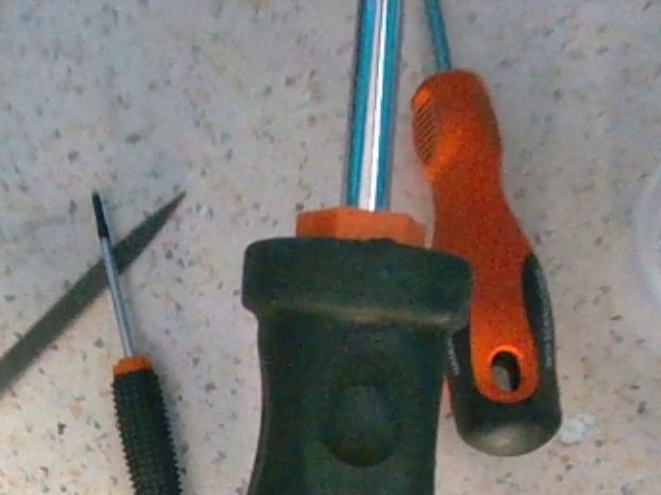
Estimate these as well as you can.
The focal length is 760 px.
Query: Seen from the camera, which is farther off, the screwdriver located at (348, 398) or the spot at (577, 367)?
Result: The spot at (577, 367).
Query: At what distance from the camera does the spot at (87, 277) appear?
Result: 214 mm.
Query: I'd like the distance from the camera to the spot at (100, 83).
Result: 230 mm.
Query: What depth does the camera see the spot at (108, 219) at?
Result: 220 mm.
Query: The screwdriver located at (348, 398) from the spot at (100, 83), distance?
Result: 184 mm.
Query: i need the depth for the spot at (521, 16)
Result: 229 mm.
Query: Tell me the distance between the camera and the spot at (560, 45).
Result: 227 mm.
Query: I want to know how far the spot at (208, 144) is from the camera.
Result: 224 mm.
